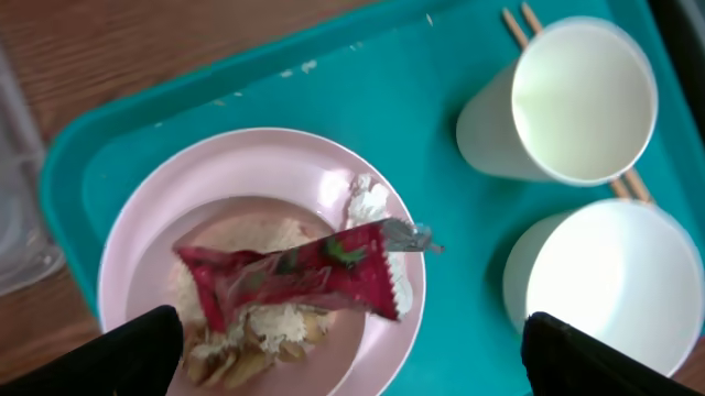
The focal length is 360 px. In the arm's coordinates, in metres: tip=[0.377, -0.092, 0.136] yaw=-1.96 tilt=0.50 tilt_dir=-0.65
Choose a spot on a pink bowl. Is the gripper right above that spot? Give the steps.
Pink bowl: at (272, 163)
Going straight down, the gripper lands at: (340, 301)
Offset right in the image ≈ -0.031 m
Offset up in the image ≈ 0.057 m
Image right, in the arm's axes = (cos(yaw), sin(yaw)) = (cos(-1.96), sin(-1.96)) = (-0.379, -0.925)
Image up, in the arm's axes = (-sin(yaw), cos(yaw)) = (0.925, -0.379)
Move = offset right × image right + offset up × image up = -0.031 × (-0.379, -0.925) + 0.057 × (0.925, -0.379) = (0.064, 0.007) m
Target = tip + move = (0.377, -0.092) + (0.064, 0.007) = (0.441, -0.085) m
Distance to move = √(0.064² + 0.007²) = 0.064 m
Lined up (within 0.02 m)? 0.064 ≥ 0.02, so no
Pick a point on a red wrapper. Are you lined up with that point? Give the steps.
Red wrapper: at (328, 274)
Going straight down, the gripper lands at: (340, 301)
Offset right in the image ≈ -0.003 m
Offset up in the image ≈ 0.008 m
Image right, in the arm's axes = (cos(yaw), sin(yaw)) = (cos(-1.96), sin(-1.96)) = (-0.379, -0.925)
Image up, in the arm's axes = (-sin(yaw), cos(yaw)) = (0.925, -0.379)
Move = offset right × image right + offset up × image up = -0.003 × (-0.379, -0.925) + 0.008 × (0.925, -0.379) = (0.009, 0.000) m
Target = tip + move = (0.377, -0.092) + (0.009, 0.000) = (0.386, -0.092) m
Distance to move = √(0.009² + 0.000²) = 0.009 m
Lined up (within 0.02 m)? 0.009 < 0.02, so yes
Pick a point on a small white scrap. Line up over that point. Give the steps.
Small white scrap: at (310, 65)
Going straight down, the gripper lands at: (340, 301)
Offset right in the image ≈ -0.009 m
Offset up in the image ≈ 0.124 m
Image right, in the arm's axes = (cos(yaw), sin(yaw)) = (cos(-1.96), sin(-1.96)) = (-0.379, -0.925)
Image up, in the arm's axes = (-sin(yaw), cos(yaw)) = (0.925, -0.379)
Move = offset right × image right + offset up × image up = -0.009 × (-0.379, -0.925) + 0.124 × (0.925, -0.379) = (0.118, -0.039) m
Target = tip + move = (0.377, -0.092) + (0.118, -0.039) = (0.495, -0.131) m
Distance to move = √(0.118² + (-0.039)²) = 0.124 m
Lined up before the move (within 0.02 m)? 0.124 ≥ 0.02, so no
